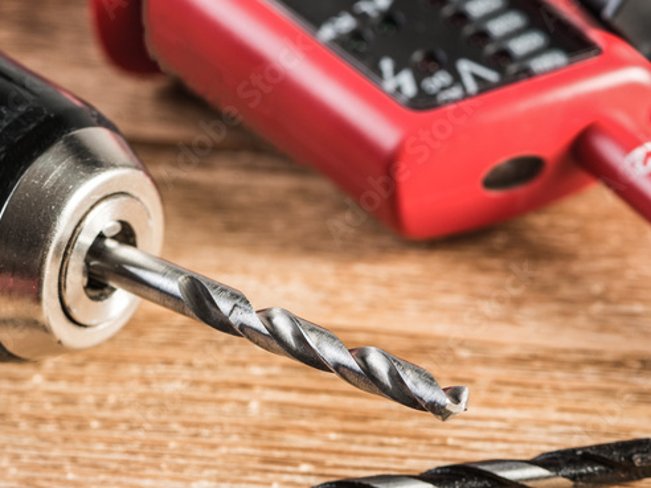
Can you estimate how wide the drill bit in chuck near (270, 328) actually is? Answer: Side to side, the width of the drill bit in chuck near (270, 328) is about 0.6 cm.
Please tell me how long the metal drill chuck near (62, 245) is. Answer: In the real world, the longest dimension of the metal drill chuck near (62, 245) is about 3.3 cm.
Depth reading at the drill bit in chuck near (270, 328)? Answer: Along the camera's viewing axis, the drill bit in chuck near (270, 328) is 27.9 cm out.
